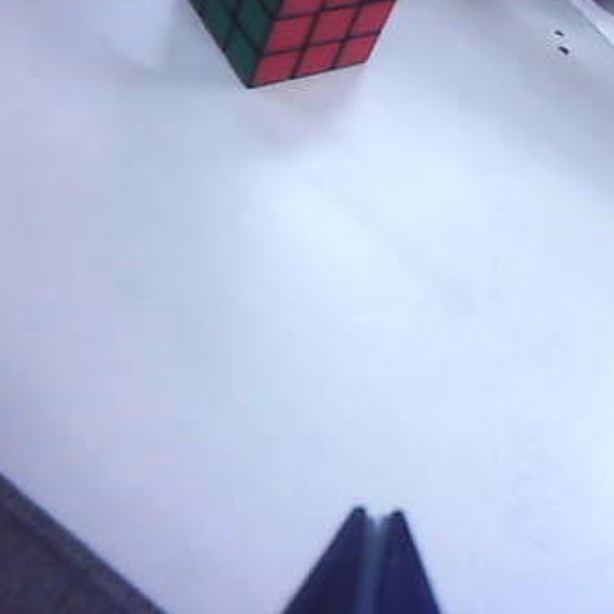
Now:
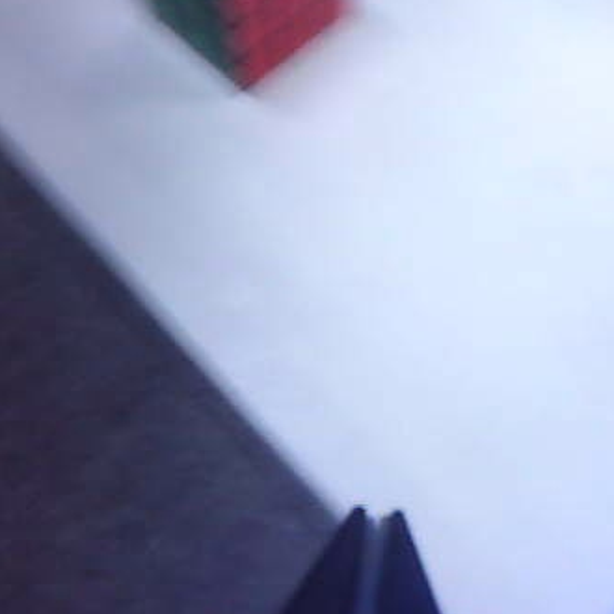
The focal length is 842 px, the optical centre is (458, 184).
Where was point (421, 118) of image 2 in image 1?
[301, 240]
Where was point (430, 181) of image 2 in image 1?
[323, 311]
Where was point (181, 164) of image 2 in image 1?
[17, 308]
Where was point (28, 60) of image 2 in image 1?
out of view
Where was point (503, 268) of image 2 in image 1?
[413, 404]
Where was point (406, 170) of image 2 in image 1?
[295, 300]
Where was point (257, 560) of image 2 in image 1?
out of view
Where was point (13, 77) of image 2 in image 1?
out of view
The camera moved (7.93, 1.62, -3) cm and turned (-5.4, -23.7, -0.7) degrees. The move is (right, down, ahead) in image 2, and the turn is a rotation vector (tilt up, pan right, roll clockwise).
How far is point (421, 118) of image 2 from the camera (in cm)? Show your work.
Same point in image 1: (301, 240)
Lens distortion: small
Corrected for the turn = (301, 240) rotated by (5.4, 23.7, 0.7) degrees = (655, 160)
Shift in x = 655 − 421 = 234 px
Pixels from centre = 655 − 458 = 197 px
Depth = (focal length × move right − pixels from centre × move ahead) ÷ shift = (842 × 7.93 − 197 × (-3)) ÷ 234 = (6677.06 − (-591)) ÷ 234 = 7268.06 ÷ 234 = 31.1 cm
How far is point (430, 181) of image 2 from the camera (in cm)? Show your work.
Same point in image 1: (323, 311)
Lens distortion: small
Corrected for the turn = (323, 311) rotated by (5.4, 23.7, 0.7) degrees = (676, 232)
Shift in x = 676 − 430 = 246 px
Pixels from centre = 676 − 458 = 218 px
Depth = (focal length × move right − pixels from centre × move ahead) ÷ shift = (842 × 7.93 − 218 × (-3)) ÷ 246 = (6677.06 − (-654)) ÷ 246 = 7331.06 ÷ 246 = 29.8 cm
